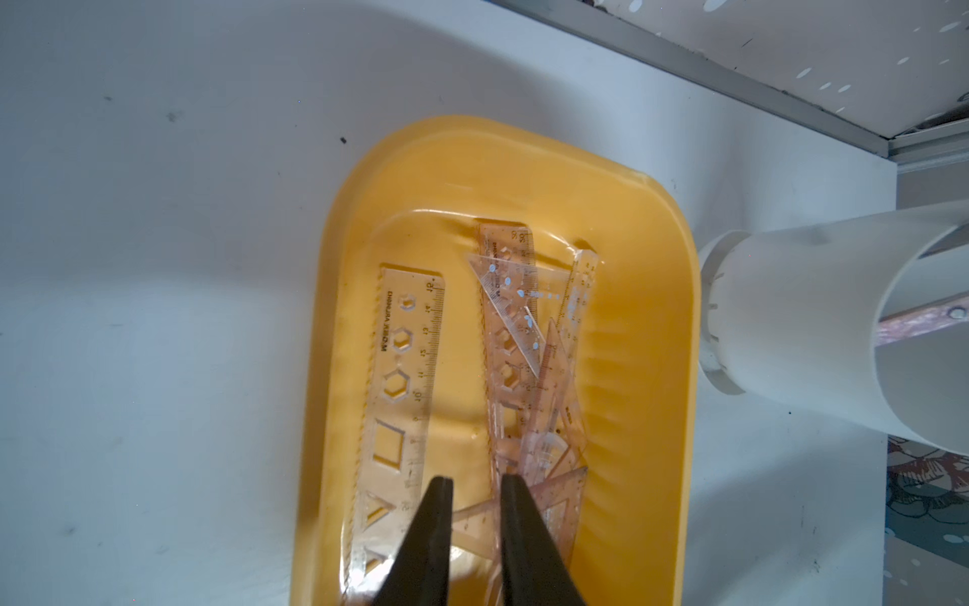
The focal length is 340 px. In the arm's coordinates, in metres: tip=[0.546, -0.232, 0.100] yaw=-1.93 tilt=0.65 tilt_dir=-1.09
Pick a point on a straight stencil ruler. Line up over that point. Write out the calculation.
Straight stencil ruler: at (405, 368)
Where the gripper would land: (405, 407)
Gap right in the image ~ 0.000 m
Gap up in the image ~ 0.018 m
Image right, in the arm's axes = (cos(yaw), sin(yaw)) = (cos(-1.93), sin(-1.93)) = (-0.352, -0.936)
Image up, in the arm's axes = (-sin(yaw), cos(yaw)) = (0.936, -0.352)
Move = gap right * image right + gap up * image up = 0.000 * (-0.352, -0.936) + 0.018 * (0.936, -0.352) = (0.017, -0.006) m
Target = tip + move = (0.546, -0.232) + (0.017, -0.006) = (0.563, -0.238) m
Distance to move = sqrt(0.017**2 + (-0.006)**2) = 0.018 m
Lined up to begin with (within 0.02 m)? 0.018 < 0.02, so yes
